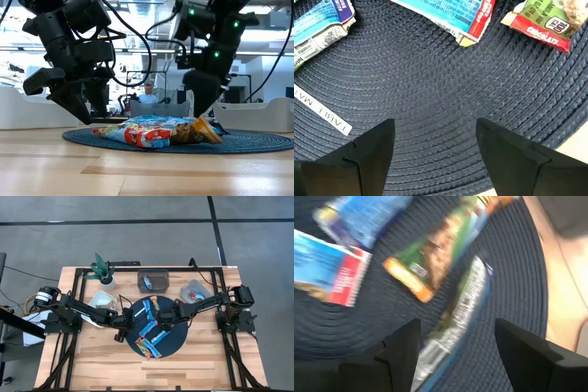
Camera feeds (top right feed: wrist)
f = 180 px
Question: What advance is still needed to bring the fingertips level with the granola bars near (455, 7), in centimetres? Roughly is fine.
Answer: around 4 centimetres

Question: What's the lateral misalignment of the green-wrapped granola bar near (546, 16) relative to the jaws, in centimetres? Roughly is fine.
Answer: right by 7 centimetres

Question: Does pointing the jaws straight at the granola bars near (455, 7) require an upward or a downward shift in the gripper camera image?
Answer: up

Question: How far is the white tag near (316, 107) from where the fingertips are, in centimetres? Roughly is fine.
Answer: around 11 centimetres

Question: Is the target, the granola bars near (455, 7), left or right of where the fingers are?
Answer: right

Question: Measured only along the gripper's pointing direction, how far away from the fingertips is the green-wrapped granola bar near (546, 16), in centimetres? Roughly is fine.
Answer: around 3 centimetres

